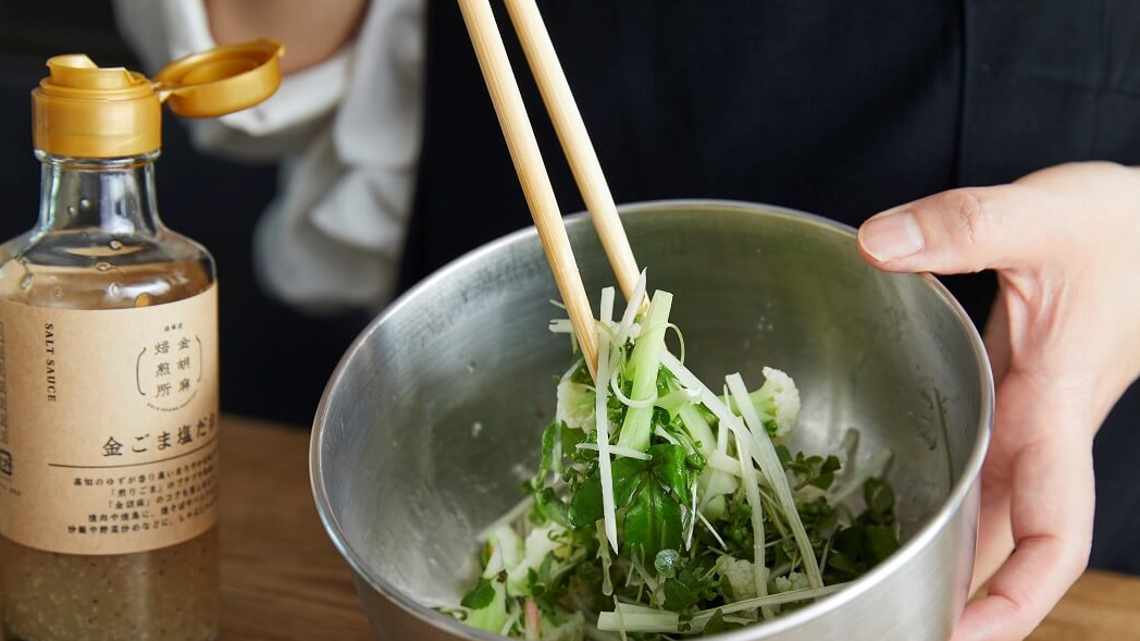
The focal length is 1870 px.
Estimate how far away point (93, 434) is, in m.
0.51
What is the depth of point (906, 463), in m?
0.55
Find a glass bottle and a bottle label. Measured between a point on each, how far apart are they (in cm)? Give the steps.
Glass bottle: pixel (104, 392), depth ≈ 50.5 cm
Bottle label: pixel (102, 424), depth ≈ 50.7 cm
Offset in the image plane ≈ 0.9 cm
Depth offset = 50.7 − 50.5 = 0.2 cm
Distance = √(offset in the image plane² + depth offset²) = √(0.9² + 0.2²) = 0.9 cm
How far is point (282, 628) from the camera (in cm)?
56.7
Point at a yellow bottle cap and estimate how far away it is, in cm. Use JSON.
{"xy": [137, 99], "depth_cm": 50.2}
